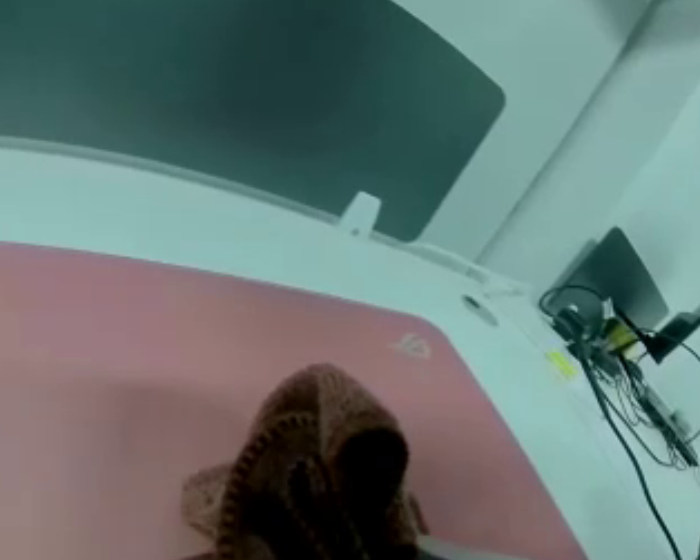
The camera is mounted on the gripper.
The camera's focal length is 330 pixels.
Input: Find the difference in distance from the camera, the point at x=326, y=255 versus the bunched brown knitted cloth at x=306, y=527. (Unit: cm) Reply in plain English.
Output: It's 28.9 cm farther away.
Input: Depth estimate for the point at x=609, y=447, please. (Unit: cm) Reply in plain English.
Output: 34.5 cm, roughly.
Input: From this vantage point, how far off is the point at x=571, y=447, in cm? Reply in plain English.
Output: Roughly 28.6 cm from the viewpoint.
